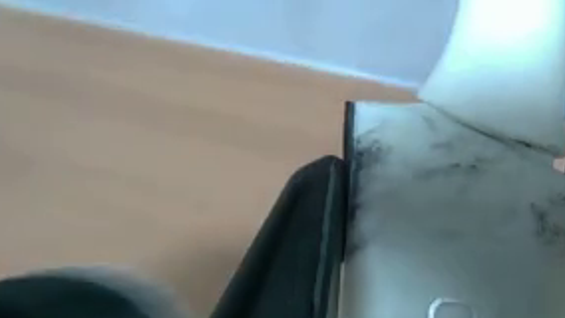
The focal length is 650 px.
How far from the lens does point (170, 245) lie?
21.91 inches

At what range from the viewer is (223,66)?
74.6cm

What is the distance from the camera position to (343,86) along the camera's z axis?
67.6 cm

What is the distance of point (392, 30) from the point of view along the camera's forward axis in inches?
23.89

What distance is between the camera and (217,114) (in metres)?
0.681

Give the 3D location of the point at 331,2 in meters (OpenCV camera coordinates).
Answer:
(0.049, -0.147, 0.624)

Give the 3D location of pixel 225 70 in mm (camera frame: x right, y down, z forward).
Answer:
(-57, -96, 739)

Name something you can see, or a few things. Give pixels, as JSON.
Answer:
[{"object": "knife", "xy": [460, 235]}]

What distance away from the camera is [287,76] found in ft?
2.338

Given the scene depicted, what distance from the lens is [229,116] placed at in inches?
26.57

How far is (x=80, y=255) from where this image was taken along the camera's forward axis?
1.859 feet

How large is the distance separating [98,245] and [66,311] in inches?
11.43

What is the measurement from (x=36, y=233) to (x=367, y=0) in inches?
13.84

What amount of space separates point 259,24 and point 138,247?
10.61 inches
